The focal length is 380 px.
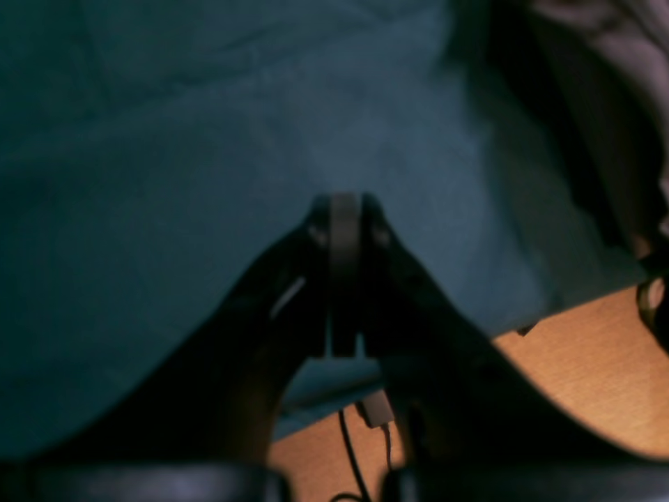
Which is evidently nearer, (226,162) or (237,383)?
(237,383)

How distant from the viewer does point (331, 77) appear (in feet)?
0.62

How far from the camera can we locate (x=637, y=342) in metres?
0.95

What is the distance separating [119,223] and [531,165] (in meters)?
0.21

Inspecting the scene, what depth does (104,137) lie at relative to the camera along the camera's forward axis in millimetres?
191

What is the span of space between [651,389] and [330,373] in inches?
46.03

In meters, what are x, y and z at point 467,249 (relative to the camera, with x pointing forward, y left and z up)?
(0.192, -0.068, 0.001)

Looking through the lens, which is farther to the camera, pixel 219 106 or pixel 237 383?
pixel 219 106

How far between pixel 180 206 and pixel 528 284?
18.1cm

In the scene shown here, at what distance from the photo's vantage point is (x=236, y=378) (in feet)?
0.21

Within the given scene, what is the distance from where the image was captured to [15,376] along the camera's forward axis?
0.19 metres

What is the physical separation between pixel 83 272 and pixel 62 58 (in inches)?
4.25

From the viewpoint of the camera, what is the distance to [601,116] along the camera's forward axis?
0.604 ft

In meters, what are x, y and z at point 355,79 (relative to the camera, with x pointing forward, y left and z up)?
(0.190, -0.011, 0.086)

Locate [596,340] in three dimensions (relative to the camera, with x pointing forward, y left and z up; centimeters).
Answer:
(94.6, -67.4, -23.0)

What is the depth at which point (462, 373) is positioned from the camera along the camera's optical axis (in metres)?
0.06

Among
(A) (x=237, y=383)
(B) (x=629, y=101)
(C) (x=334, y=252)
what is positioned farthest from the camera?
(B) (x=629, y=101)

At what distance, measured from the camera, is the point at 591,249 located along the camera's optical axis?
191mm

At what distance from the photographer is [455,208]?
0.19 metres

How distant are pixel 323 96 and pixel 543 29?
0.373 ft

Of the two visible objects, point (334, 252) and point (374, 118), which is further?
point (374, 118)

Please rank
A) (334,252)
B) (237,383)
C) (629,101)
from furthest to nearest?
(629,101), (334,252), (237,383)

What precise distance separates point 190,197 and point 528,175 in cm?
17.2
